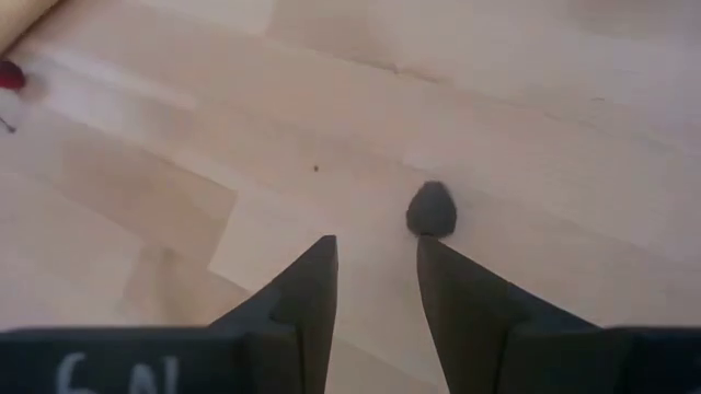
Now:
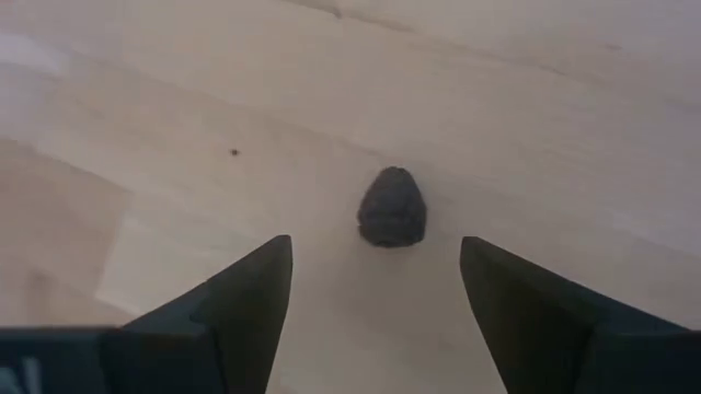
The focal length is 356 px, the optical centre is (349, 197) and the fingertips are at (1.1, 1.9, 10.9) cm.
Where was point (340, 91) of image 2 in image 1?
[395, 126]
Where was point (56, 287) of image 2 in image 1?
[179, 259]
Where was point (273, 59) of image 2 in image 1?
[346, 102]
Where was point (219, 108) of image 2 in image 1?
[305, 136]
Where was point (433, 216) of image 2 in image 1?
[462, 217]
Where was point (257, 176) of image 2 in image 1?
[332, 186]
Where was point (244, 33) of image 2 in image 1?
[325, 83]
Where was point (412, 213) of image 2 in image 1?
[445, 214]
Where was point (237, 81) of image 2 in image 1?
[319, 117]
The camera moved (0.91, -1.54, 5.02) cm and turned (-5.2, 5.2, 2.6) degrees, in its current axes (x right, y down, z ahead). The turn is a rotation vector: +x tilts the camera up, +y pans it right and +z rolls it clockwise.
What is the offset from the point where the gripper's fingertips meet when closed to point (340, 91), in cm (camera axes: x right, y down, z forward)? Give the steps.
Match in image 1: (395, 126)
Lens distortion: small
Corrected for the turn = (395, 126) rotated by (5.2, -5.2, -2.6) degrees = (359, 91)
Parallax in x = 359 - 340 = 19 px
Pixels from centre = 359 - 349 = 10 px
Depth = (focal length * move right - pixels from centre * move ahead) / parallax = (356 * 0.91 - 10 * 5.02) / 19 = (323.96 - 50.2) / 19 = 273.76 / 19 = 14.4 cm
Right of the camera = (x - centre x) * depth / focal length = (340 - 349) * 14.4 / 356 = -0.4 cm
Down from the camera = (y - centre y) * depth / focal length = (91 - 197) * 14.4 / 356 = -4.3 cm
From the fingertips = (right, down, depth) - fingertips = (-0.4, -4.3, 14.4) - (1.1, 1.9, 10.9) = (-1.5, -6.2, 3.5) cm
Between the fingers? no
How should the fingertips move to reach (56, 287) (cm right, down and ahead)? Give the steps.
Match in image 1: (179, 259)
Lens distortion: small
Corrected for the turn = (179, 259) rotated by (5.2, -5.2, -2.6) degrees = (142, 237)
Parallax in x = 142 - 56 = 86 px
Pixels from centre = 142 - 349 = -207 px
Depth = (focal length * move right - pixels from centre * move ahead) / parallax = (356 * 0.91 - (-207) * 5.02) / 86 = (323.96 - (-1039.14)) / 86 = 1363.1 / 86 = 15.8 cm
Right of the camera ~ -13.2 cm
Down from the camera ~ 4.0 cm
From the fingertips = (right, down, depth) - fingertips = (-13.2, 4.0, 15.8) - (1.1, 1.9, 10.9) = (-14.3, 2.1, 4.9) cm
Between the fingers? no
